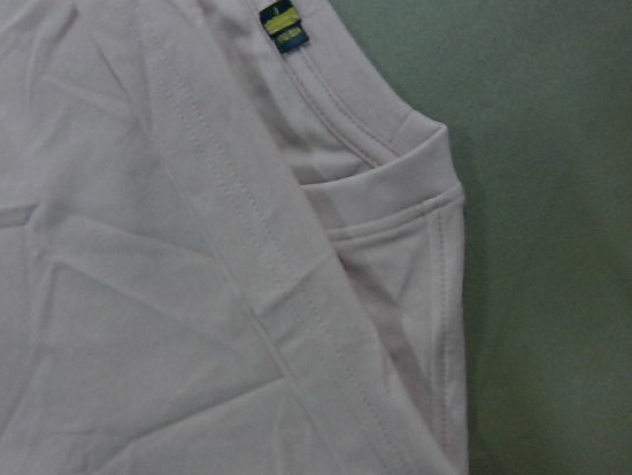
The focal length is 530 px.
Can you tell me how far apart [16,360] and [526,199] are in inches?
7.44

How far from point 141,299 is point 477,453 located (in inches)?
4.96

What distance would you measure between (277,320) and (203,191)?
0.168 ft

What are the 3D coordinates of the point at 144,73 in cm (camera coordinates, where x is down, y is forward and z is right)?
(-5.7, 18.6, -5.9)

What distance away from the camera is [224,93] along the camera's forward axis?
0.595 ft

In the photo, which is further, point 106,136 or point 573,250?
point 106,136

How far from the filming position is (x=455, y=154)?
0.175 meters

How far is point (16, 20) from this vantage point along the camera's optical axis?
0.641 feet

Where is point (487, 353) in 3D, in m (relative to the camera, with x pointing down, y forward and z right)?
(0.038, 0.173, 0.057)

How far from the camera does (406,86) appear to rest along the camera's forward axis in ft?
0.581

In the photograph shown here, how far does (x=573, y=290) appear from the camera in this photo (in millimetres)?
169

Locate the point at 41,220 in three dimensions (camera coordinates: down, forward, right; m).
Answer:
(-0.006, 0.195, -0.099)

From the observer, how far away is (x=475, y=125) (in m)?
0.174

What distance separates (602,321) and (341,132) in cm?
10.5

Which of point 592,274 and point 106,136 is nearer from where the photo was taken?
point 592,274

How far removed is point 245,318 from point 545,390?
0.336 feet

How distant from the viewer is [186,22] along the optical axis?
0.600 ft

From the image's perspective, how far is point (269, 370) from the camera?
0.183 meters

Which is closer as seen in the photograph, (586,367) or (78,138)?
(586,367)

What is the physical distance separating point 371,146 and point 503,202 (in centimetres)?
4.7

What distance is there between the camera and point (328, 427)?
180 millimetres
